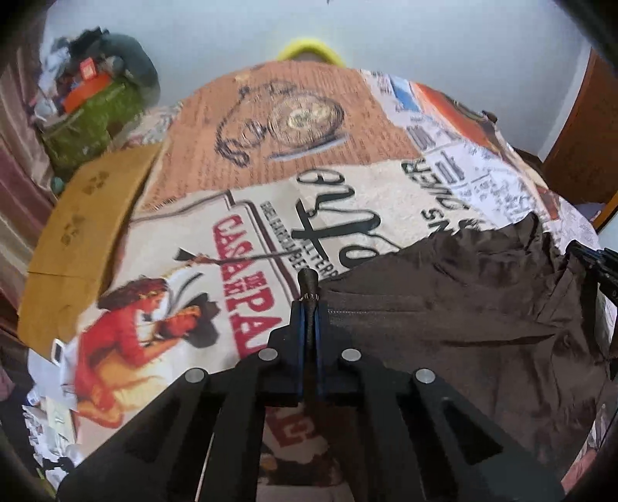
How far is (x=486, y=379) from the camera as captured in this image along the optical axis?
0.323 feet

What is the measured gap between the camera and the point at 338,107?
357mm

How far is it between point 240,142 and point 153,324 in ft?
0.98

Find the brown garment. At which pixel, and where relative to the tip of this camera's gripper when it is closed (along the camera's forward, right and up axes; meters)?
(444,321), offset (-0.004, 0.085, -0.010)

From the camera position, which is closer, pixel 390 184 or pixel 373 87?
pixel 390 184

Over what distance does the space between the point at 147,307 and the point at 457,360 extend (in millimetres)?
241

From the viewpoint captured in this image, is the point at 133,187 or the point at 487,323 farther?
the point at 133,187

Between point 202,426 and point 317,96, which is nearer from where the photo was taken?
point 202,426

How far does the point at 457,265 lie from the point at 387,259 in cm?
5.4

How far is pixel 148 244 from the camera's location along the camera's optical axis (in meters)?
0.24

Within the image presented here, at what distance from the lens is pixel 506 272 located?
134 mm

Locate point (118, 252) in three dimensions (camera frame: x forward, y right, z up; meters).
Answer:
(0.308, -0.325, -0.005)

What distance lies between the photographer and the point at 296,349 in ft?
0.28

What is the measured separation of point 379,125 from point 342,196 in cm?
19.2

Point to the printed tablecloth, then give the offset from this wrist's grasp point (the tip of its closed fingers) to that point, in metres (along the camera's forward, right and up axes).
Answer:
(270,162), offset (0.195, -0.055, 0.161)

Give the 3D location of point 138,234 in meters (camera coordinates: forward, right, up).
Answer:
(0.246, -0.218, 0.019)

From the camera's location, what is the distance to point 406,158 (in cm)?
29.3

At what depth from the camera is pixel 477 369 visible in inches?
4.10

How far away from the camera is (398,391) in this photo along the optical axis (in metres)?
0.06
